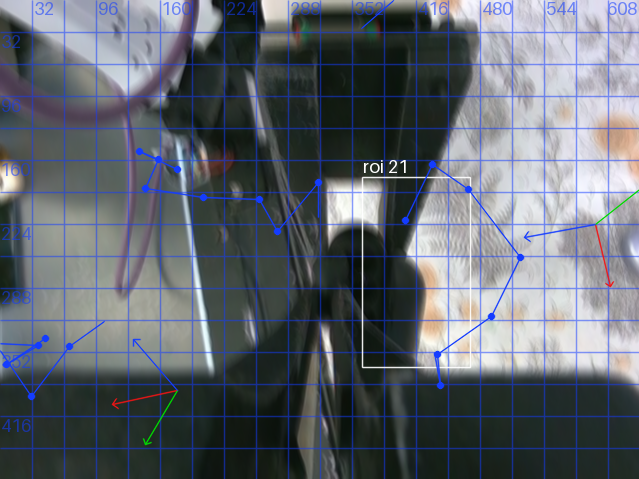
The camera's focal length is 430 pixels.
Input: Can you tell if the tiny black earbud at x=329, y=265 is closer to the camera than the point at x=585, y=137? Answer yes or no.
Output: Yes.
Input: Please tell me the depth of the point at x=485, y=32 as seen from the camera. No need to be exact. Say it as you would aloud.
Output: Four hundred seventy-two millimetres.
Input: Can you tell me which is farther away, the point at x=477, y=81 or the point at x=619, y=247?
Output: The point at x=477, y=81.
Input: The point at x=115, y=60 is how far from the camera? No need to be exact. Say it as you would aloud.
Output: Three hundred sixty-five millimetres.
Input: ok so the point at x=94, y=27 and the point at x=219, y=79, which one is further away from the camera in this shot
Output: The point at x=219, y=79.
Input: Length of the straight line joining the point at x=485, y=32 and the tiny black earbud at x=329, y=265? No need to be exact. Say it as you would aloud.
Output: Four hundred forty-two millimetres.
